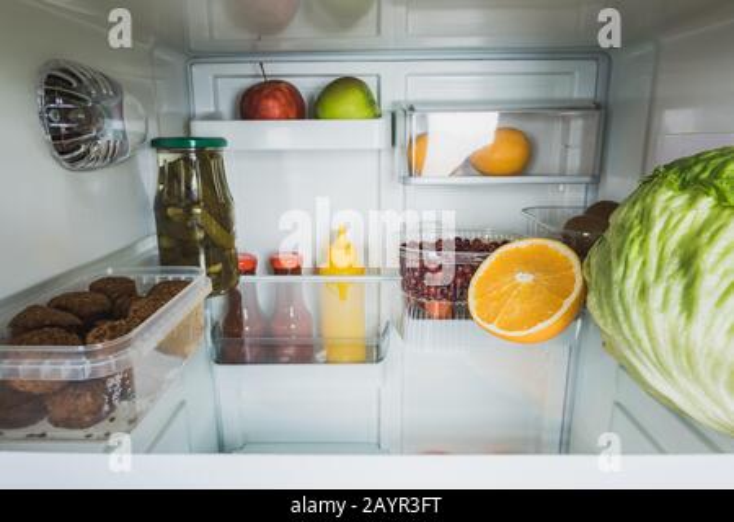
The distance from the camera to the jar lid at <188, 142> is 58.7cm.
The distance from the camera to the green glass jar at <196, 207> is 61.4cm.
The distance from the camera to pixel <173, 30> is 63.3cm.
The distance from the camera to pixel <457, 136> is 68.6cm.
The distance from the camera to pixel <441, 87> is 70.7cm.
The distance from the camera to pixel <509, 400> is 72.6cm.
